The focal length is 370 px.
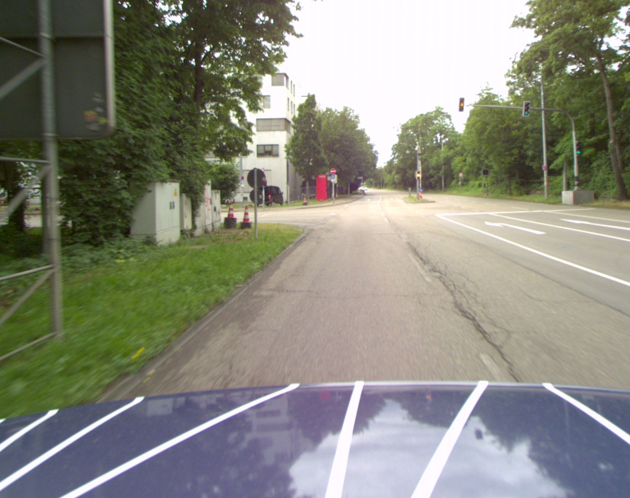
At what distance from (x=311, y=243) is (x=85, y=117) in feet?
30.3

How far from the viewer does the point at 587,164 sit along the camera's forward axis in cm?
2572

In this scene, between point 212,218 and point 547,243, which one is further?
point 212,218

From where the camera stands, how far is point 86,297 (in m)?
5.93

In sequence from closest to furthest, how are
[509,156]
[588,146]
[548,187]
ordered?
[588,146] < [548,187] < [509,156]

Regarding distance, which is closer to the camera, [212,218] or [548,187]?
[212,218]

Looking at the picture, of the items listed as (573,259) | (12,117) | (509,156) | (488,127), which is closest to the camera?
(12,117)

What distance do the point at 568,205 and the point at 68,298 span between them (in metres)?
27.1

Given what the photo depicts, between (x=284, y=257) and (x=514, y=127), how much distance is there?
1267 inches

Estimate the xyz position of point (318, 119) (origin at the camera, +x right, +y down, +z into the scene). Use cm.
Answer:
(60, -1648, 4527)

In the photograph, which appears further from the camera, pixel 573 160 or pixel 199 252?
pixel 573 160

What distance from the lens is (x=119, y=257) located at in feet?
28.5

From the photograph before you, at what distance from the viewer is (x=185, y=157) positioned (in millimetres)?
11643

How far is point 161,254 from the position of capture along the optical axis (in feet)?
31.0

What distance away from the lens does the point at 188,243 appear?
1164 centimetres

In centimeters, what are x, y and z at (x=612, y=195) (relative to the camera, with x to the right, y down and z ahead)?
(1876, -324, 2073)

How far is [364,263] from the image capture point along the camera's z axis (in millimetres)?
8634

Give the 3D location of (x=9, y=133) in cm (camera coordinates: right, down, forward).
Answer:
(-289, -113, 378)

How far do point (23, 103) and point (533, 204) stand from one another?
97.7 ft

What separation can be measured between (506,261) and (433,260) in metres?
1.61

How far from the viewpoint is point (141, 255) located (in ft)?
29.3

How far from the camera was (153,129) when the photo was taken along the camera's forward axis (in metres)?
9.77

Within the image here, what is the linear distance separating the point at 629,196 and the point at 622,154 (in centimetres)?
253
